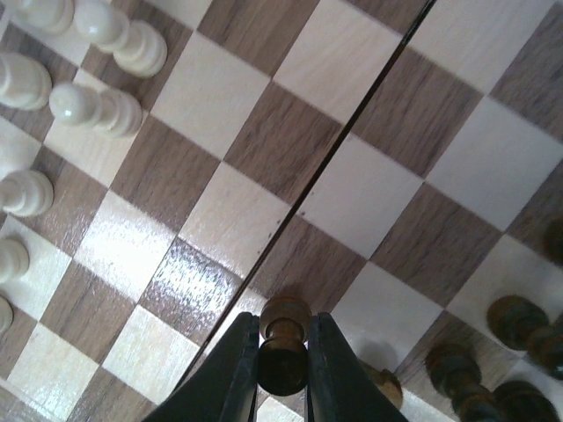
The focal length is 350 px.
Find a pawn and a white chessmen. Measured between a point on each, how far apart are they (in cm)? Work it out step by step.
Pawn: at (26, 85), depth ≈ 11.0 cm
White chessmen: at (112, 112), depth ≈ 10.4 cm
Gap across the image ≈ 3.3 cm
Depth gap = 11.0 − 10.4 = 0.6 cm
Distance = √(gap across the image² + depth gap²) = √(3.3² + 0.6²) = 3.4 cm
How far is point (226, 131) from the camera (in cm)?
11.3
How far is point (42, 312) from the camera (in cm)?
13.1
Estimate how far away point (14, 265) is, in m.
0.123
